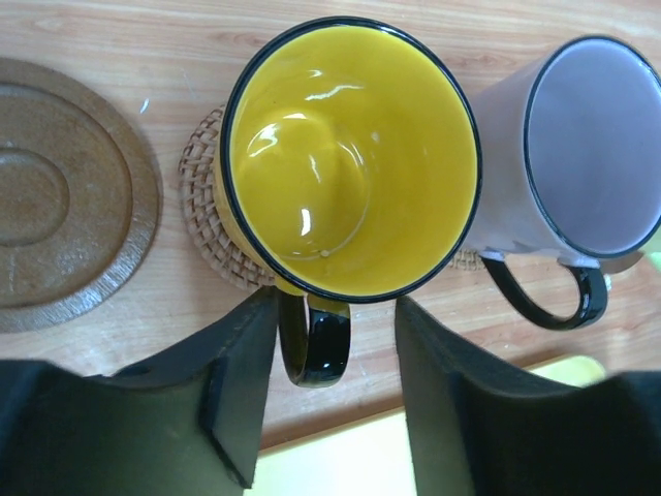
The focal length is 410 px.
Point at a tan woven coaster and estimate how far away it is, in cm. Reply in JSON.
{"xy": [202, 212], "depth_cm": 19.0}
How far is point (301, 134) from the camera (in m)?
0.196
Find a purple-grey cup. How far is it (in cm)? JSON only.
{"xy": [589, 145], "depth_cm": 19.9}
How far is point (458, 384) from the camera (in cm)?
7.2
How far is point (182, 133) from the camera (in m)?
0.191
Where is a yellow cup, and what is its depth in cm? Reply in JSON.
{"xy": [351, 155], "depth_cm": 20.1}
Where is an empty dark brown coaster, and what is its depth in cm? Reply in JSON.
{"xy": [62, 196], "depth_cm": 16.9}
